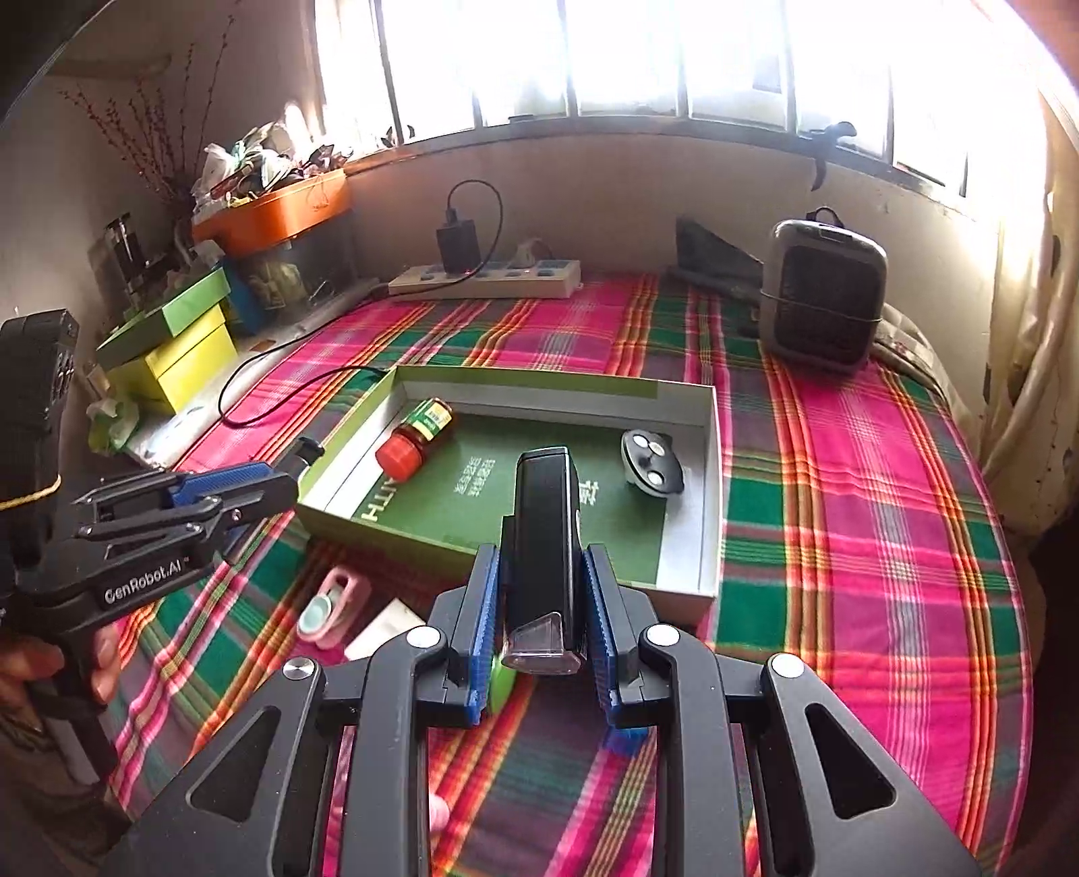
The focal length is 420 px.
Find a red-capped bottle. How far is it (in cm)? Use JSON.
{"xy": [406, 448], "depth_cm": 25.1}
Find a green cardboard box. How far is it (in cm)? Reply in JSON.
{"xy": [432, 519], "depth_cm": 24.1}
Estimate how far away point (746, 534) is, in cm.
21.0
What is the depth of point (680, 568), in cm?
20.0
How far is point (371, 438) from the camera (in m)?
0.30
